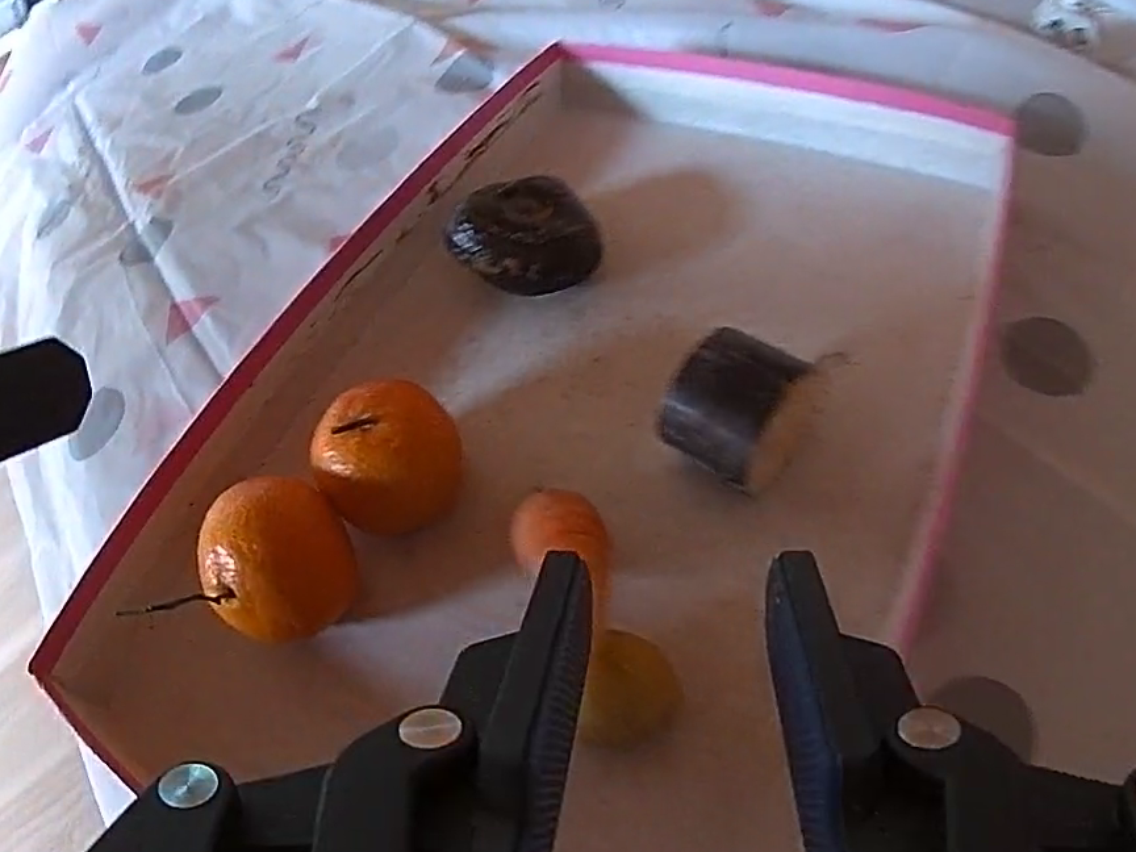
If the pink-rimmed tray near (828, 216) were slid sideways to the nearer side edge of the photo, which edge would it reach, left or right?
Right.

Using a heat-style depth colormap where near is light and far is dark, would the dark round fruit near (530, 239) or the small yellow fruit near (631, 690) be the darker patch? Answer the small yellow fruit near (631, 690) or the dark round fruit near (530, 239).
The dark round fruit.

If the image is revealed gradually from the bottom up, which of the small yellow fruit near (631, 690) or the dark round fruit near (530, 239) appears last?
The dark round fruit.

